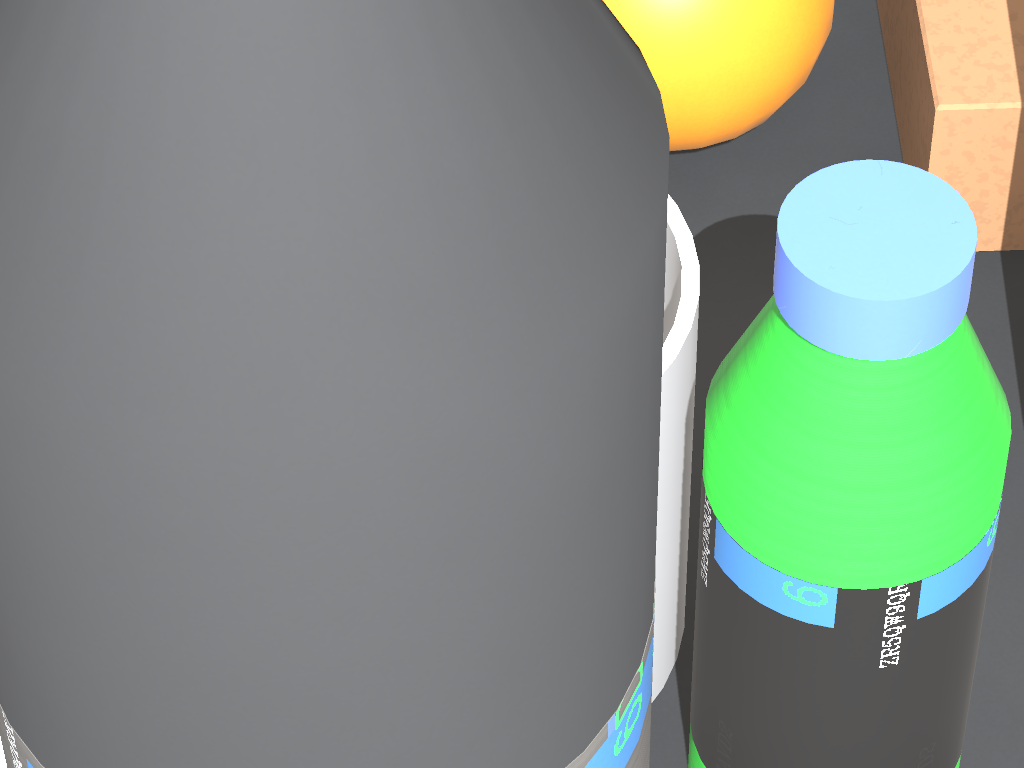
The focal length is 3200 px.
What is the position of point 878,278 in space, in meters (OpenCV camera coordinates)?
(0.054, -0.016, 0.474)

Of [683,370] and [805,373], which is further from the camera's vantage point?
[683,370]

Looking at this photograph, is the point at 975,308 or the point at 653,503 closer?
the point at 653,503

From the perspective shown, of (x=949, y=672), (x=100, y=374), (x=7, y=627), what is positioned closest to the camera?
(x=100, y=374)

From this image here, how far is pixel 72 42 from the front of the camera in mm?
321

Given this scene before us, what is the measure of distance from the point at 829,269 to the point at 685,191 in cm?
21.1

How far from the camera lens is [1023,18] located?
658mm

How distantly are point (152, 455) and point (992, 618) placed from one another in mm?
304

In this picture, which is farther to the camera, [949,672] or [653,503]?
[949,672]

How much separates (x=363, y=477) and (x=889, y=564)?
18.3cm

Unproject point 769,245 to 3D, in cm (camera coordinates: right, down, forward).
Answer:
(5.4, -2.9, 67.4)

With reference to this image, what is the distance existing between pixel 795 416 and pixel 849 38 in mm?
242

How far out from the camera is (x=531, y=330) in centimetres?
33.5

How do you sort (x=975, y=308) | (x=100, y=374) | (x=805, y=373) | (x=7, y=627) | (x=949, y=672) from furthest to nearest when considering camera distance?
1. (x=975, y=308)
2. (x=949, y=672)
3. (x=805, y=373)
4. (x=7, y=627)
5. (x=100, y=374)

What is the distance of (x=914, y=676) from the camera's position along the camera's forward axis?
1.729 ft

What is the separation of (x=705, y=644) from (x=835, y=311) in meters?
0.089

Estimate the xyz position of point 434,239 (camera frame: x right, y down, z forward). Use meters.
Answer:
(-0.008, -0.015, 0.327)

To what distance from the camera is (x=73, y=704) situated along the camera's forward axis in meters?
0.378

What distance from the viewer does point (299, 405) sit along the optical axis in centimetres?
32.9

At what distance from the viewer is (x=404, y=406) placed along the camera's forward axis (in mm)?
331

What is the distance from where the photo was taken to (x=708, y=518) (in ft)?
1.711

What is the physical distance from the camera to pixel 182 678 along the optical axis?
1.188 ft

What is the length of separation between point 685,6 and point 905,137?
0.068 m
